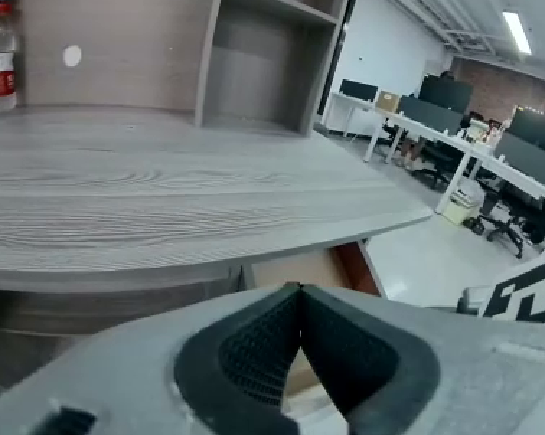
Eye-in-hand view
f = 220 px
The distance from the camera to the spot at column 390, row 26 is 8.3 feet.
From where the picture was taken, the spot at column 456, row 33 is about 8.0 feet away.
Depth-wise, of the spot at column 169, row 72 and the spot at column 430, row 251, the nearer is the spot at column 169, row 72.
